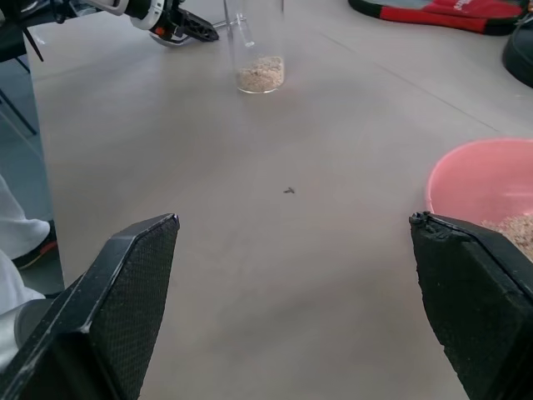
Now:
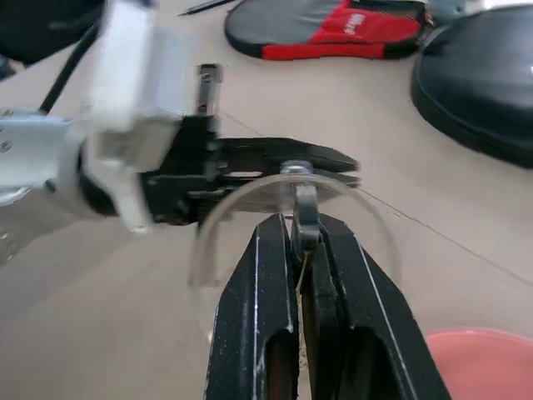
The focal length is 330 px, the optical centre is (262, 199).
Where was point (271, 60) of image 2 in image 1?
[387, 20]
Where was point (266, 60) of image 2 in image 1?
[382, 20]
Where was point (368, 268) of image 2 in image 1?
on the gripper
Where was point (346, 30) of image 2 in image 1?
[455, 6]
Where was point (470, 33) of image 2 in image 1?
out of view
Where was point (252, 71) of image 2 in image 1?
[368, 24]
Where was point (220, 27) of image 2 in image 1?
out of view
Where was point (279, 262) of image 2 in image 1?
on the gripper
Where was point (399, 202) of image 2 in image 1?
[479, 114]
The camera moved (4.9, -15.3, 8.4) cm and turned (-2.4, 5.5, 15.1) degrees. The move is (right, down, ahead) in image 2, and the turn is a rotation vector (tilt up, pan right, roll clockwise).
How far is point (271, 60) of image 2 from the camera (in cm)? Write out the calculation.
Match in image 1: (387, 20)
Lens distortion: small
Without the rotation = (387, 20) rotated by (2.4, -5.5, -15.1) degrees = (303, -16)
Shift in y = -16 - 60 = -76 px
Pixels from centre = -16 - 199 = -215 px
Depth = (focal length * move down - pixels from centre * move ahead) / shift = (330 * (-15.3) - (-215) * 8.4) / (-76) = (-5049 - (-1806)) / (-76) = -3243 / (-76) = 42.7 cm
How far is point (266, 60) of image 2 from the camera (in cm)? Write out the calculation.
Match in image 1: (382, 20)
Lens distortion: small
Without the rotation = (382, 20) rotated by (2.4, -5.5, -15.1) degrees = (298, -15)
Shift in y = -15 - 60 = -75 px
Pixels from centre = -15 - 199 = -214 px
Depth = (focal length * move down - pixels from centre * move ahead) / shift = (330 * (-15.3) - (-214) * 8.4) / (-75) = (-5049 - (-1797.6)) / (-75) = -3251.4 / (-75) = 43.4 cm
